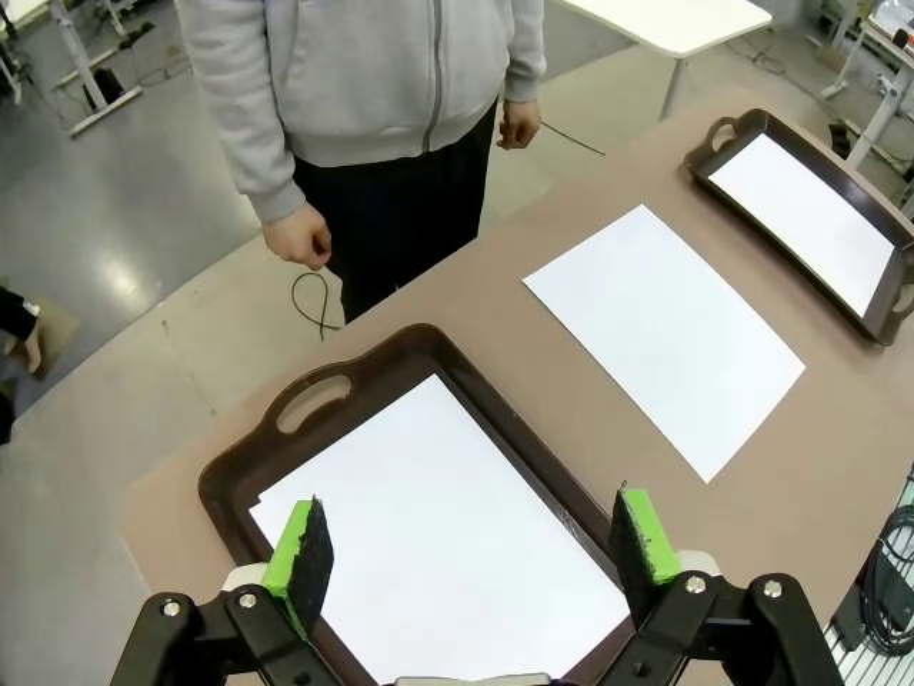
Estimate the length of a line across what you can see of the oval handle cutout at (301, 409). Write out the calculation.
Actual span ≈ 8.7 cm
Edges: (277, 427), (347, 377)
Span in pixels = √((347 − 277)² + (427 − 377)²) = 86 px
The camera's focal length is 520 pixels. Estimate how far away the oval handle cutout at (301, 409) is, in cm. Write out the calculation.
Depth = focal length × actual span ÷ span in pixels = 520 × 8.7 ÷ 86 = 52.6 cm
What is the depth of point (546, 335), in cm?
53.9
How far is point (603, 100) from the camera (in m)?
2.12
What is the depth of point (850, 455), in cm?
46.5
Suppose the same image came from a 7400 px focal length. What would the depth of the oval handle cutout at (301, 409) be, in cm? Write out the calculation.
Depth = focal length × actual span ÷ span in pixels = 7400 × 8.7 ÷ 86 = 748.6 cm
